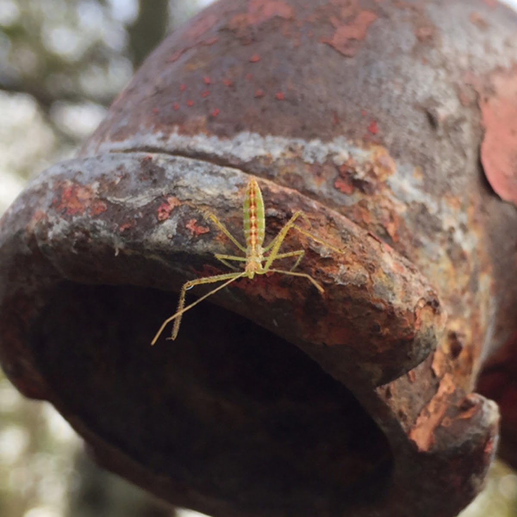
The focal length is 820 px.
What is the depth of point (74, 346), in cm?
14.2
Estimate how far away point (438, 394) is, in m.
0.118
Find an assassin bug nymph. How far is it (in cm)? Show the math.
Pixel: (251, 253)
Endpoints: (151, 342), (301, 212)
Span in the image = √((301 - 151)² + (342 - 212)²) = 198 px
Physical span ≈ 2.5 cm
Distance from the camera = focal length · physical span / span in the image = 820 · 2.5 / 198 = 10.4 cm
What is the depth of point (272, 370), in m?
0.147
